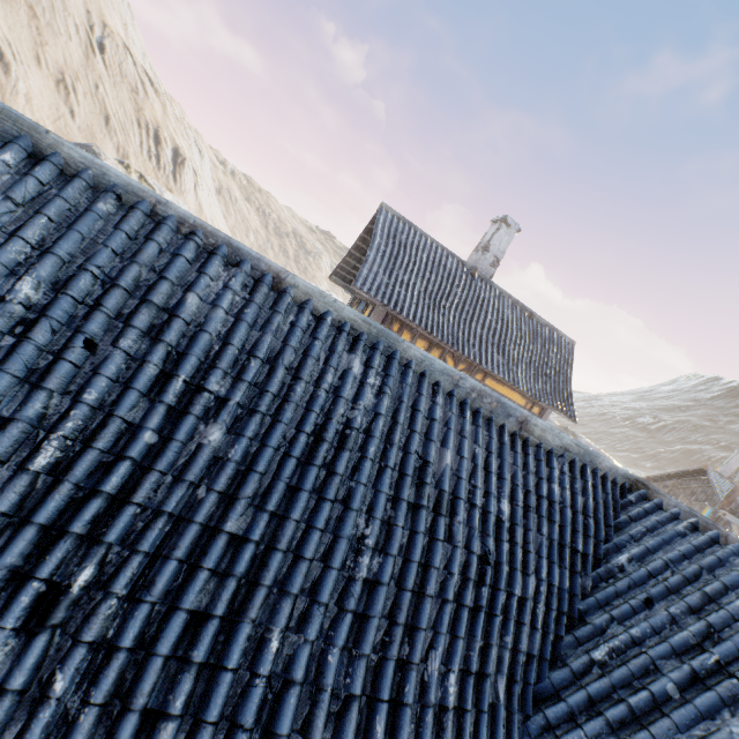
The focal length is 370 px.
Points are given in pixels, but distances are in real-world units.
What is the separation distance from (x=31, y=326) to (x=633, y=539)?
220 inches

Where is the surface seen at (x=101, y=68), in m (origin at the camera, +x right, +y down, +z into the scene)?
(-36.21, -40.58, 49.84)

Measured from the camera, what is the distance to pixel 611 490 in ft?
14.7

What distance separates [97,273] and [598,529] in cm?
516

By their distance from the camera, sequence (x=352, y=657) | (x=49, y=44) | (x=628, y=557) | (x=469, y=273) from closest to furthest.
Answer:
(x=352, y=657)
(x=628, y=557)
(x=469, y=273)
(x=49, y=44)

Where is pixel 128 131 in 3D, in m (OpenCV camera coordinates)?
(-32.90, -32.59, 50.50)

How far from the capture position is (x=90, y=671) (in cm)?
184

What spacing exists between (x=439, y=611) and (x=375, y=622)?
571 millimetres

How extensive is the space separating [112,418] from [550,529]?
3.92 m

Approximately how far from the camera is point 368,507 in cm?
285

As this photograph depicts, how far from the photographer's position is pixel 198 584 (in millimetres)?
2148

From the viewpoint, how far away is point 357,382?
3.14 m

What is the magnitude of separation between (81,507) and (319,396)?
5.10 feet

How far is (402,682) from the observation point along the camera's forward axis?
2578 millimetres

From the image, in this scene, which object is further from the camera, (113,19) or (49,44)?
(113,19)

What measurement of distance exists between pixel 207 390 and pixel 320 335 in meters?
0.98

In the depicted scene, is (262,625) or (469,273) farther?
(469,273)

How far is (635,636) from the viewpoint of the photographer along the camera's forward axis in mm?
3242

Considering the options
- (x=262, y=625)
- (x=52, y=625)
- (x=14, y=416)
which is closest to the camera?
(x=52, y=625)

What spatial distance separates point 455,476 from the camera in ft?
11.0

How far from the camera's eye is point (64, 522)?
1.98 meters

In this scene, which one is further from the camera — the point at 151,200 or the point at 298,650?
the point at 151,200

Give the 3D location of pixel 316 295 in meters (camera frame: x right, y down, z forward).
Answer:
(-0.44, -0.63, 3.12)
